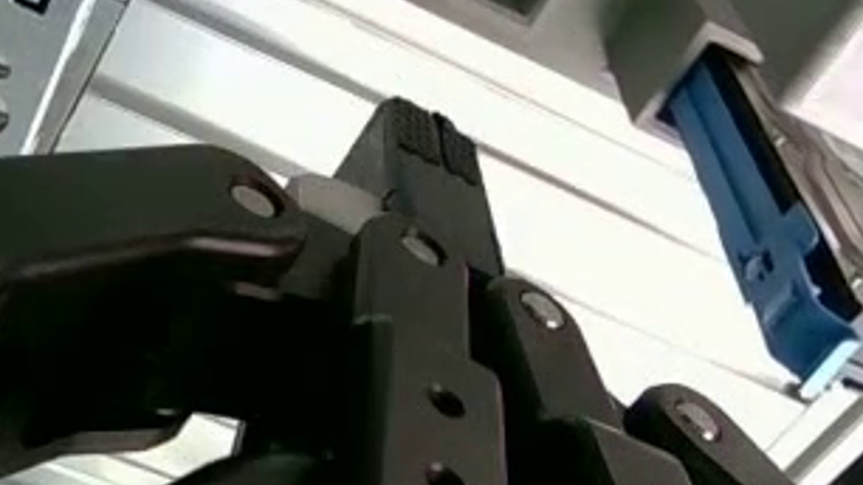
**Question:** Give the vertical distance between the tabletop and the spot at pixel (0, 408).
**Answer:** The spot at pixel (0, 408) is 26.6 centimeters above the tabletop.

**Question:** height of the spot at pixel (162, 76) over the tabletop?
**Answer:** Relative to the tabletop, the height of the spot at pixel (162, 76) is 0.0 centimeters.

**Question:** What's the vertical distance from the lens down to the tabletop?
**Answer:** The lens's height over the tabletop is 33.5 centimeters.

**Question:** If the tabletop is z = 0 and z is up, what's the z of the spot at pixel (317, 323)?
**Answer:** Measured up from the tabletop, the spot at pixel (317, 323) is at 24.5 centimeters.

